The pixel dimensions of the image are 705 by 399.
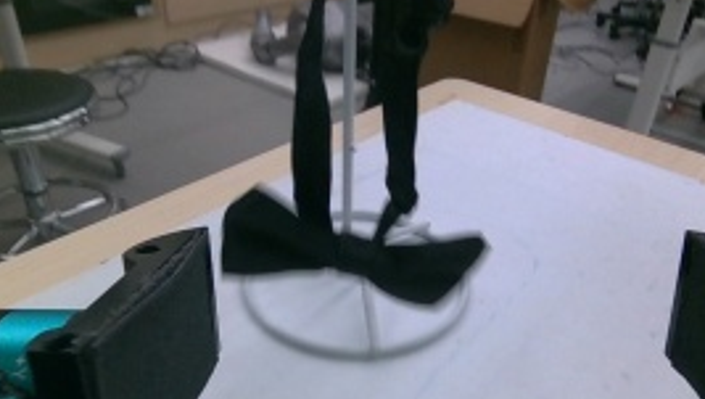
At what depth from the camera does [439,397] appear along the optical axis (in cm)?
27.4

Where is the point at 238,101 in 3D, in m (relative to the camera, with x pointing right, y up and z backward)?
(-0.434, 0.375, -2.273)

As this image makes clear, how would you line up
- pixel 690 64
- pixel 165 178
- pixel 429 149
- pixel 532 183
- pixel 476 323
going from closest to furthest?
1. pixel 476 323
2. pixel 532 183
3. pixel 429 149
4. pixel 165 178
5. pixel 690 64

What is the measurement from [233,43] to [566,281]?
2.668 metres

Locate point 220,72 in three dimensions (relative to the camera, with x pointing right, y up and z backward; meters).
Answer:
(-0.561, 0.540, -2.532)

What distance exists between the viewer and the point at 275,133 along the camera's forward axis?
2.042 metres

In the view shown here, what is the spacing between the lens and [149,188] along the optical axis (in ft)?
5.517

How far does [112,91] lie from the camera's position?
2300 millimetres

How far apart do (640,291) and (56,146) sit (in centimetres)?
184.0

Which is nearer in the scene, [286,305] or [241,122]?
[286,305]

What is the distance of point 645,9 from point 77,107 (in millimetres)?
3494

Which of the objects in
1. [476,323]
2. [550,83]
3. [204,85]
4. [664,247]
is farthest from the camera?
[550,83]

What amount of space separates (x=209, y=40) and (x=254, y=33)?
338 millimetres

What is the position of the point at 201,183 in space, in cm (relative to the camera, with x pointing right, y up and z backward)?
(-12.3, 1.2, -48.3)

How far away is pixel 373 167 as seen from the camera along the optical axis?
47.5 centimetres

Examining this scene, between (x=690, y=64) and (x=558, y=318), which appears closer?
(x=558, y=318)

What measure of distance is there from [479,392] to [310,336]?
93 millimetres

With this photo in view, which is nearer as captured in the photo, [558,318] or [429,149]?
[558,318]

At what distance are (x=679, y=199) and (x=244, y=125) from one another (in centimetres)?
177.9

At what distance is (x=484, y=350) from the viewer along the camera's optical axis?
0.302 metres

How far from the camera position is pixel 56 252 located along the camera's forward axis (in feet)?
1.305

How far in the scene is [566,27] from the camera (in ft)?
11.596

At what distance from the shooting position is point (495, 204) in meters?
0.431
